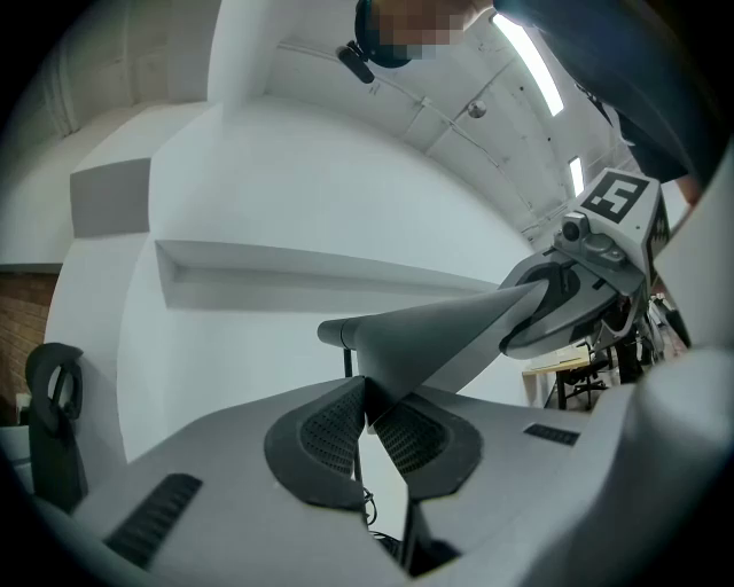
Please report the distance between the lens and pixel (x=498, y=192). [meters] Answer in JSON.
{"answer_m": 2.23}
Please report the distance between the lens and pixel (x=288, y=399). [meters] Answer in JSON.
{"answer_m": 0.07}
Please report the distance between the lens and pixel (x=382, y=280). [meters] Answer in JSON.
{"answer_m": 0.81}
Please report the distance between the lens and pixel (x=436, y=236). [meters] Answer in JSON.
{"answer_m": 0.93}
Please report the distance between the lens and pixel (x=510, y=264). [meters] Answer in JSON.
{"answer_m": 1.61}
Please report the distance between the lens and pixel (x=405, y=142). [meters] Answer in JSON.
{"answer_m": 1.51}
